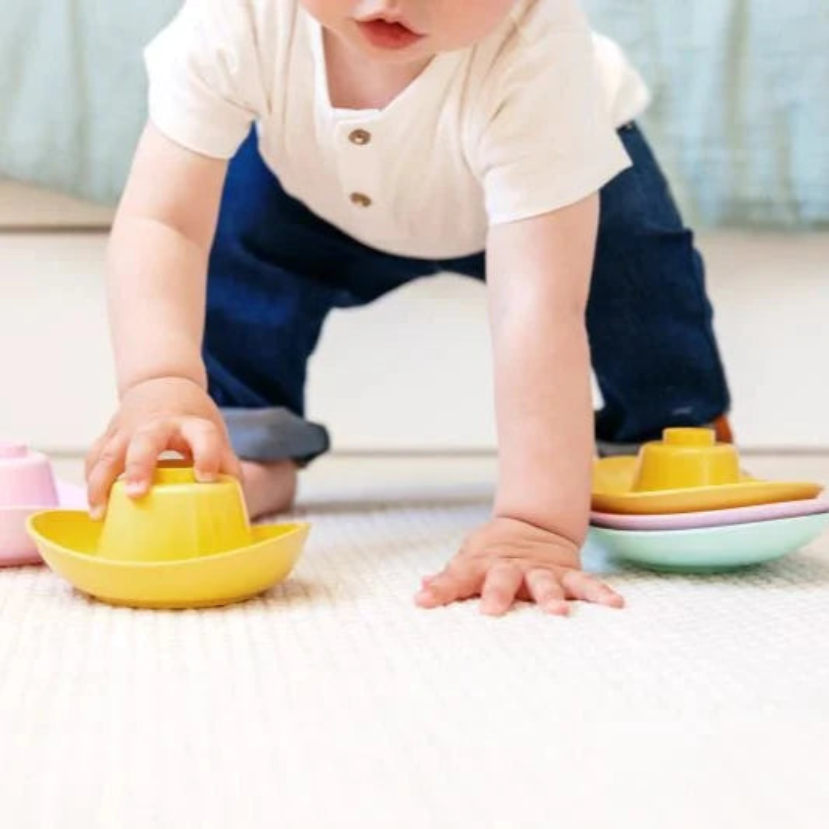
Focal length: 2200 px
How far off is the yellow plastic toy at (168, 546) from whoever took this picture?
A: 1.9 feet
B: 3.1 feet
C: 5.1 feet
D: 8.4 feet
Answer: B
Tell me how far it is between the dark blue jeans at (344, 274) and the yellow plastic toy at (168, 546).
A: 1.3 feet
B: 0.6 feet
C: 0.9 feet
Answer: A
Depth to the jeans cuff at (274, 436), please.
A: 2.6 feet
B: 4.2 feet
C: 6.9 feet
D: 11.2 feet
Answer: B
